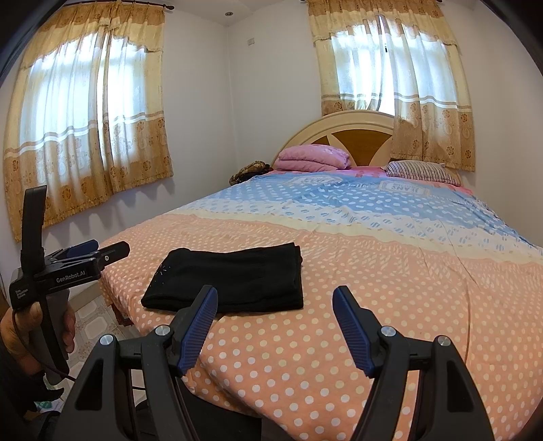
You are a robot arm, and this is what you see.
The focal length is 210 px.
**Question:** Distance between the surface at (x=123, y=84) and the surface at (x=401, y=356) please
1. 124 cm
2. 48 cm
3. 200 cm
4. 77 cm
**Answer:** 3. 200 cm

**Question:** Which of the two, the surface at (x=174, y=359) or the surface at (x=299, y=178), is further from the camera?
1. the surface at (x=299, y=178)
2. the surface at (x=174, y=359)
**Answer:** 1. the surface at (x=299, y=178)

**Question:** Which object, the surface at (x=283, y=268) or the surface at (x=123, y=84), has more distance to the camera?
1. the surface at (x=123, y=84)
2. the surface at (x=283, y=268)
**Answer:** 1. the surface at (x=123, y=84)

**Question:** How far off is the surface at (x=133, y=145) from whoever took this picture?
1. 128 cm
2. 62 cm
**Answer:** 1. 128 cm

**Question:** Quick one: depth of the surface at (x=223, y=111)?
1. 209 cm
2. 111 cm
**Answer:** 1. 209 cm

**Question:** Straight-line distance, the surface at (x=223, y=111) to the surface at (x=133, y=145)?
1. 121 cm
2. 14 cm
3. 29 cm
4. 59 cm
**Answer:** 1. 121 cm

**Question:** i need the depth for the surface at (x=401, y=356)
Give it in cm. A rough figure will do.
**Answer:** 6 cm

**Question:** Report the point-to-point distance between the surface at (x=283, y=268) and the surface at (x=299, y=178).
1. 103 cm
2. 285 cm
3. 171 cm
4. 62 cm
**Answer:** 1. 103 cm

